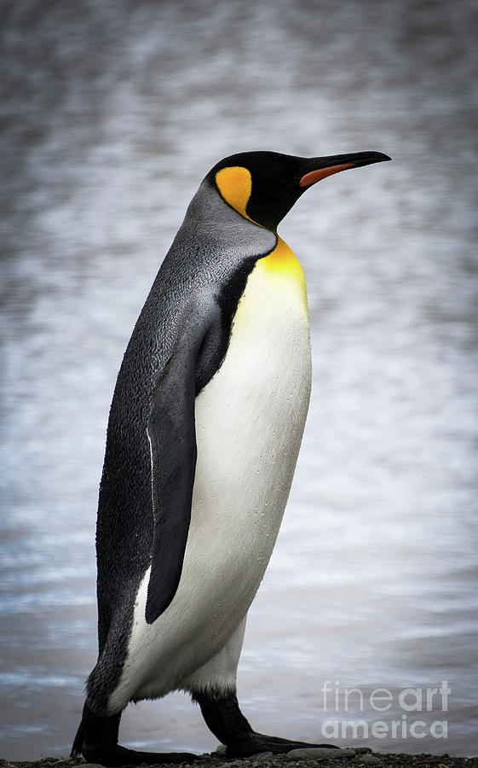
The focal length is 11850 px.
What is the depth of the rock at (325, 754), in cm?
1583.5
